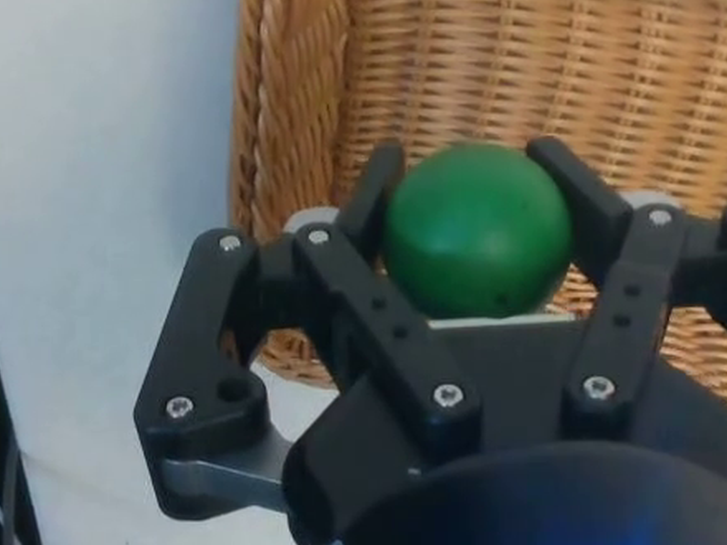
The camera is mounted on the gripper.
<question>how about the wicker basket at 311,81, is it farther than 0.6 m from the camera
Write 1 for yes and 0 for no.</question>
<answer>0</answer>
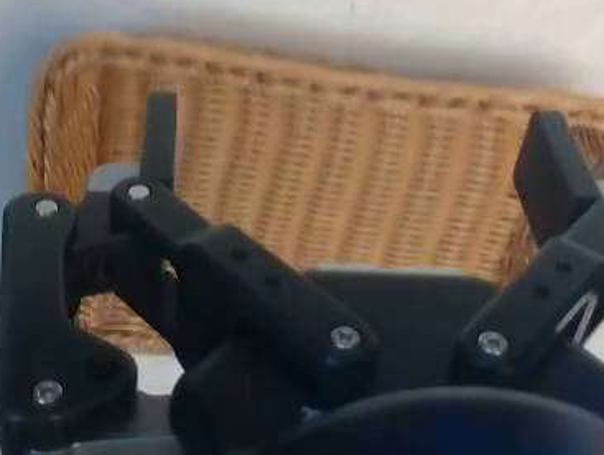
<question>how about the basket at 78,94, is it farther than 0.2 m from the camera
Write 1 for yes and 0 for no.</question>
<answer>1</answer>
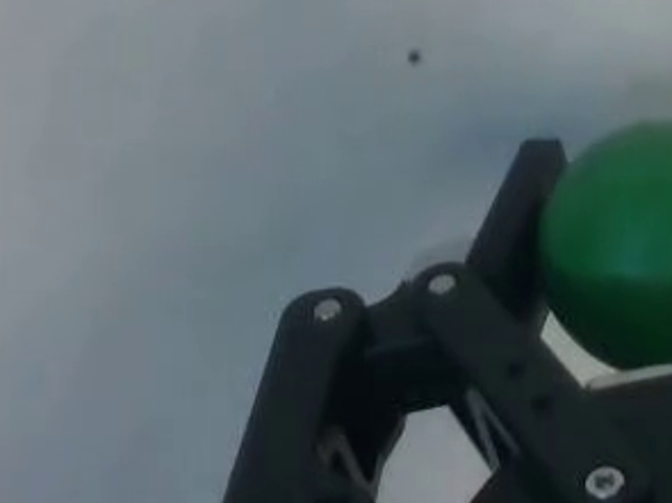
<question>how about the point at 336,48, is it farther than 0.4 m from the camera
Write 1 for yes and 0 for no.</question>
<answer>0</answer>
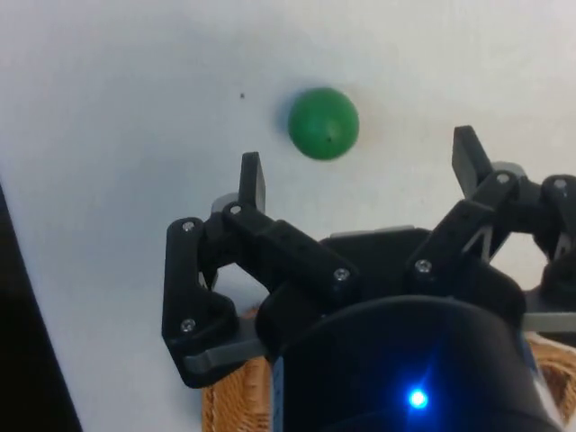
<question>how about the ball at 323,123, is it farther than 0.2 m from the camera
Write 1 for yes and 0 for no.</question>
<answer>1</answer>
